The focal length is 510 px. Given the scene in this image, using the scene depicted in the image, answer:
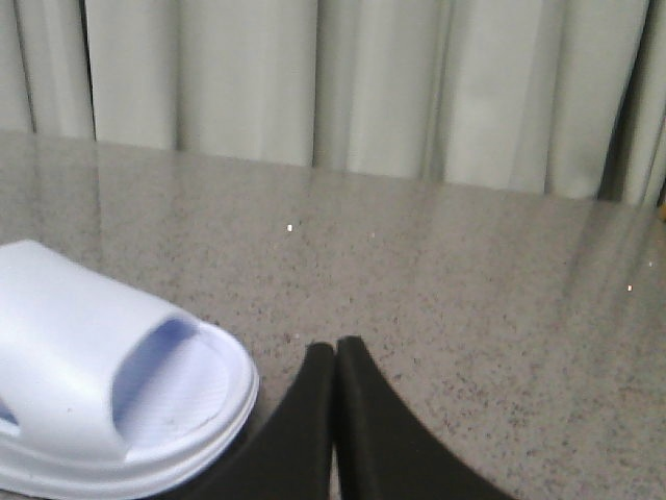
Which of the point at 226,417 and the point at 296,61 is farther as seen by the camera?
the point at 296,61

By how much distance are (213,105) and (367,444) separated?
60.3 cm

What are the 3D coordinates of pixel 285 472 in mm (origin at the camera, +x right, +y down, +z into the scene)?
(-7, 30, 67)

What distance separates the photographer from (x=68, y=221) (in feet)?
1.329

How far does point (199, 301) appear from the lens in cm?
31.7

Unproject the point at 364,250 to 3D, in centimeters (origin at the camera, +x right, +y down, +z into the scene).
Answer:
(2.3, 0.9, 41.8)

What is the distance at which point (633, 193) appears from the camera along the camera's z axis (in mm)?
650

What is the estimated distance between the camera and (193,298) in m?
0.320

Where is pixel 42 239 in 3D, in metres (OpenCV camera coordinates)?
(-0.214, 0.000, 0.373)

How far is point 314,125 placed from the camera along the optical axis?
629 millimetres

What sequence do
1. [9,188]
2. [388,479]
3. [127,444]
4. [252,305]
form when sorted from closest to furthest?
[388,479], [127,444], [252,305], [9,188]

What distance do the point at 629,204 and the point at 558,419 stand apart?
48.2 cm

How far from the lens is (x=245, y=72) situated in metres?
0.602

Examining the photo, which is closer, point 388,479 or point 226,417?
point 388,479

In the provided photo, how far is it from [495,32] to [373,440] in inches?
23.52

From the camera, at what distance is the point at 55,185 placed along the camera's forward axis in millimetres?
474

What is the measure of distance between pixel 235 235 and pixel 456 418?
0.778 ft

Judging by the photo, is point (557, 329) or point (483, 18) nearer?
point (557, 329)

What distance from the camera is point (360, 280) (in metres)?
0.367

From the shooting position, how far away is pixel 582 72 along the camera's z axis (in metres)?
0.599

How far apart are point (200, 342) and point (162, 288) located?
0.098 metres

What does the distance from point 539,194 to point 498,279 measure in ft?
0.951

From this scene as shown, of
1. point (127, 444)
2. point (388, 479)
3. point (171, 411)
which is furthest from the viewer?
point (171, 411)
